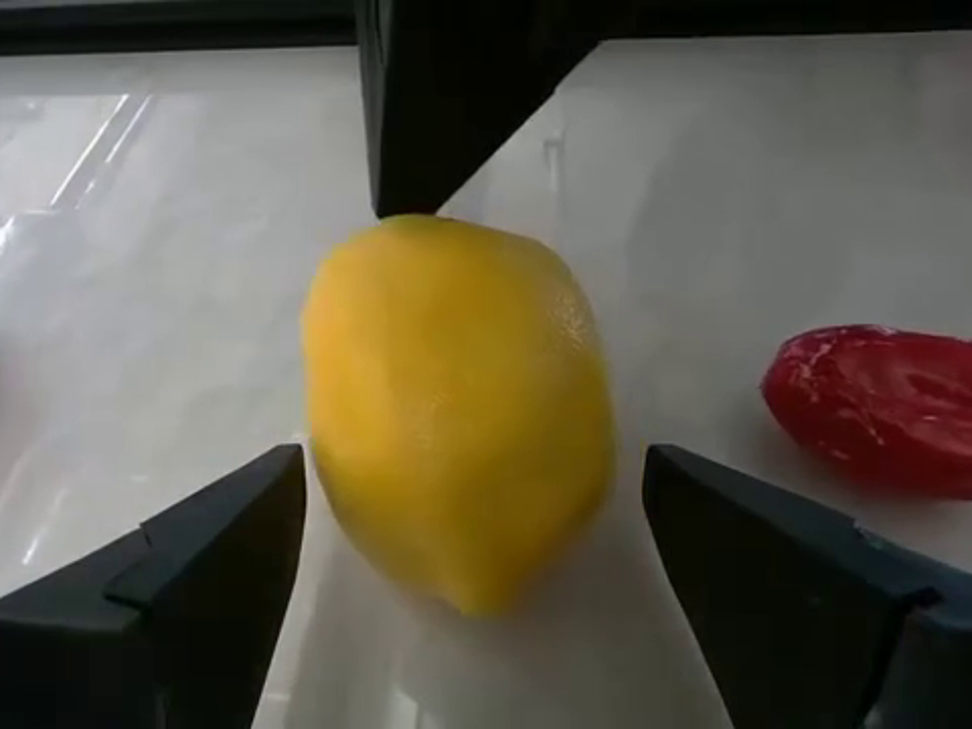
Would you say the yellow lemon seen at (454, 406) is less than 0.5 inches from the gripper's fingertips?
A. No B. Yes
A. No

